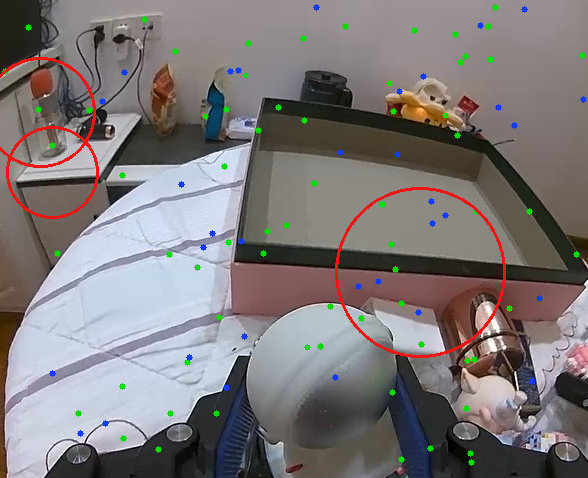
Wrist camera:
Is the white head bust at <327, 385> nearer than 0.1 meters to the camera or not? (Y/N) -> Y.
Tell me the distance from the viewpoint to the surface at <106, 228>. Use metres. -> 0.264 meters.
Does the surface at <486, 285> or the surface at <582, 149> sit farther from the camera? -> The surface at <582, 149>.
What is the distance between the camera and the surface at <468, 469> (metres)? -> 0.056 meters.
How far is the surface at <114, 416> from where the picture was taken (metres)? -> 0.154 meters.
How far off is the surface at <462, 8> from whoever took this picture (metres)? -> 0.895 meters.
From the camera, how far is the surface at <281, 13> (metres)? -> 0.919 meters.
